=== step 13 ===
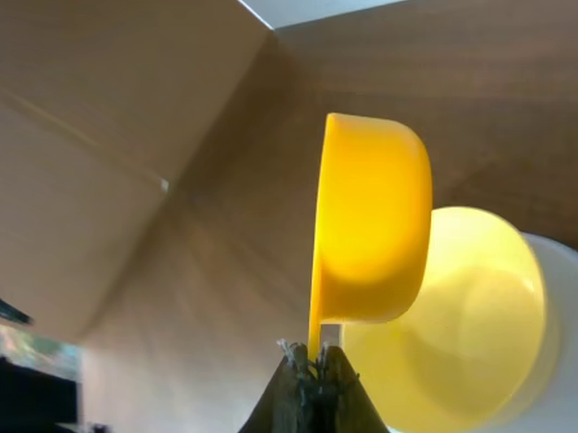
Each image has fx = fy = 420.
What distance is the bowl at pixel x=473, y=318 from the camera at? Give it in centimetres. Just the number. 23.8
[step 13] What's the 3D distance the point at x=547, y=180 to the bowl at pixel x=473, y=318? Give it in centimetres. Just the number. 12.4
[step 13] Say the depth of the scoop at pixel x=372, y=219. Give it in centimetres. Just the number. 9.9
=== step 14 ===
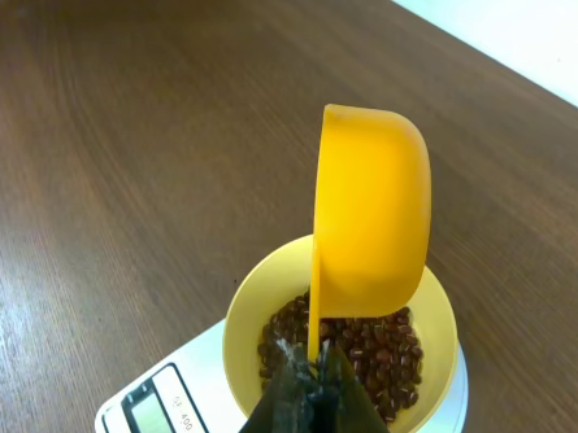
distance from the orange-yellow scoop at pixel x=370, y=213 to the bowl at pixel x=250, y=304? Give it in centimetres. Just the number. 15.7
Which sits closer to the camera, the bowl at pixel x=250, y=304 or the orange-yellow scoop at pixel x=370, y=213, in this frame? orange-yellow scoop
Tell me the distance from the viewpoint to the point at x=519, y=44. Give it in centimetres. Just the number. 41.1
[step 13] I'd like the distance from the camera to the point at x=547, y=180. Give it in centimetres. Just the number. 28.6
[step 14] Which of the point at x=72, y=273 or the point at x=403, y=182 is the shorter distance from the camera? point at x=403, y=182
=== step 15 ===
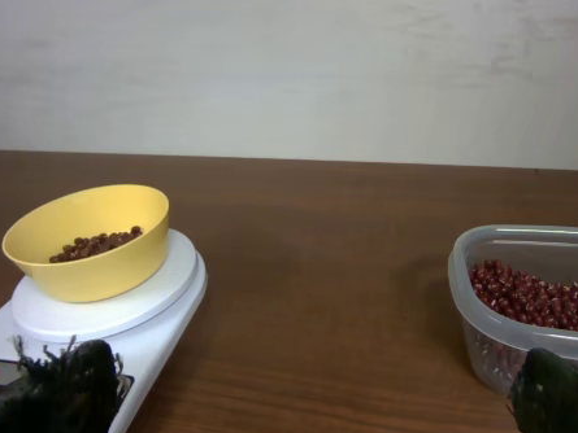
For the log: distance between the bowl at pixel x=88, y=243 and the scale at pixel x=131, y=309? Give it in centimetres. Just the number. 9.7
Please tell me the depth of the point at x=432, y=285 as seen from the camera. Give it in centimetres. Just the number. 37.0
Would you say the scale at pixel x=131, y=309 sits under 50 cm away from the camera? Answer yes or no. Yes.
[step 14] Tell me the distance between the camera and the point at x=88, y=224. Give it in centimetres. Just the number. 39.7
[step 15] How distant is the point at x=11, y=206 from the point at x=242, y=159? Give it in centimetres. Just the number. 30.9
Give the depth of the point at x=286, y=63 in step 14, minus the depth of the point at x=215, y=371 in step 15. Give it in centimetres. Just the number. 18.7
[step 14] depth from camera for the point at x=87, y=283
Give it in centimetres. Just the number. 36.0
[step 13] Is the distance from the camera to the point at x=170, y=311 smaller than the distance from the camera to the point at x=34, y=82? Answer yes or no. Yes.
